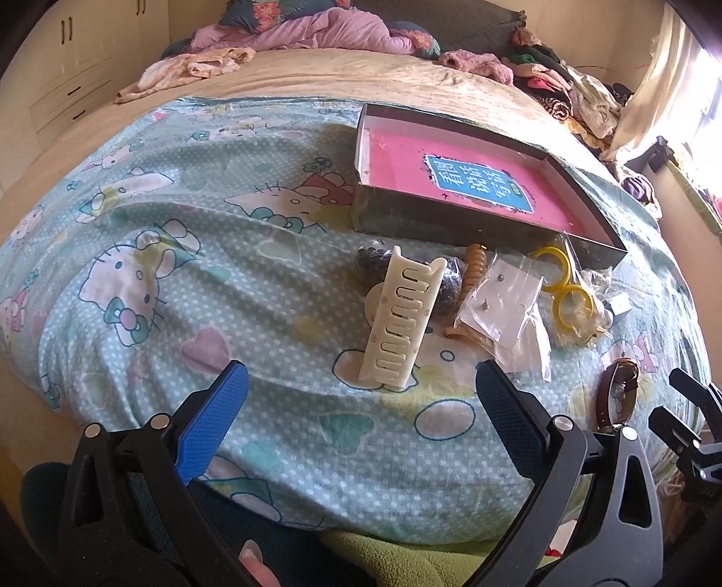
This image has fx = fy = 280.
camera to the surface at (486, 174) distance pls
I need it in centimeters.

28.9 cm

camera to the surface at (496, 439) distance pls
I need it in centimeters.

13.6 cm

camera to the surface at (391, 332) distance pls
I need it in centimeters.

13.9 cm

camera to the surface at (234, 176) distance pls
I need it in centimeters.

23.9 cm

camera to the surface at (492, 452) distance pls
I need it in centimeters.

13.3 cm

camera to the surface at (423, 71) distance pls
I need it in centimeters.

77.3 cm

